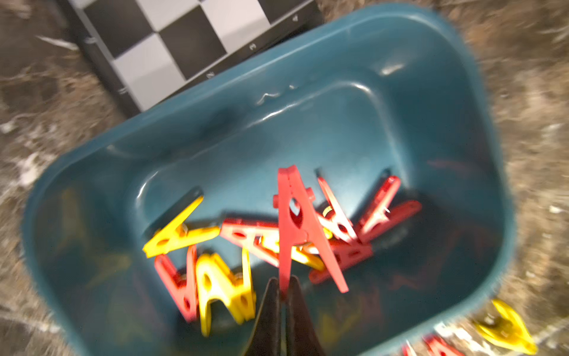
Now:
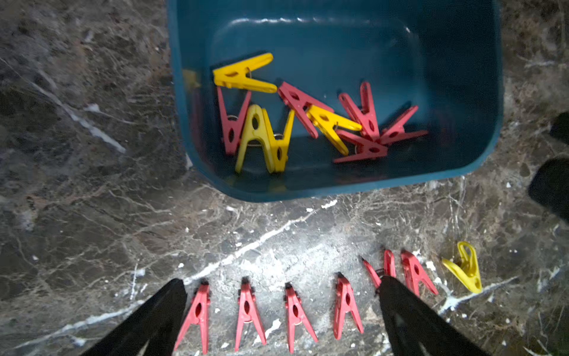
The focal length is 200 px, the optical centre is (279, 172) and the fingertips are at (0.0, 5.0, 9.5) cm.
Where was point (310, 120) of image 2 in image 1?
[266, 251]
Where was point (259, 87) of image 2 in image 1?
[199, 238]
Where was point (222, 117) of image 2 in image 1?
[171, 289]
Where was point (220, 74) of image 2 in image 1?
[151, 249]
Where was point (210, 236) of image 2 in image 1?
out of view
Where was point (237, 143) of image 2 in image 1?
[196, 309]
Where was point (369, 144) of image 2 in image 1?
[347, 249]
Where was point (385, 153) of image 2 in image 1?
[369, 252]
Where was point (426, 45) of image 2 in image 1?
[391, 95]
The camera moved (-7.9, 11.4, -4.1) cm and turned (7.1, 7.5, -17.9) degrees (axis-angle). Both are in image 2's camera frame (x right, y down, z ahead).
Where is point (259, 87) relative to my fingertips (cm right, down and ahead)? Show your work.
Same point in image 1: (199, 238)
Lens distortion: small
With the camera's turn undone = (199, 238) rotated by (-7.1, -7.5, 17.9) degrees = (140, 236)
Shift in y = 236 - 87 = 149 px
Pixels from centre = 236 - 172 = 64 px
Depth = (focal length * move down - pixels from centre * move ahead) / shift = (200 * 11.4 - 64 * (-4.1)) / 149 = (2280 - (-262.4)) / 149 = 2542.4 / 149 = 17.1 cm
Right of the camera: about -1.7 cm
Down from the camera: about -6.8 cm
From the fingertips = (right, down, depth) - fingertips = (-1.7, -6.8, 17.1) - (0.0, 5.0, 9.5) = (-1.7, -11.8, 7.6) cm
Between the fingers? no
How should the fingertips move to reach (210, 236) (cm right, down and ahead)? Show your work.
Same point in image 1: out of view, so can't triangulate
Estimated depth: about 18.9 cm
Right of the camera: about -6.5 cm
Down from the camera: about 5.7 cm
From the fingertips = (right, down, depth) - fingertips = (-6.5, 5.7, 18.9) - (0.0, 5.0, 9.5) = (-6.5, 0.7, 9.4) cm
Between the fingers? no
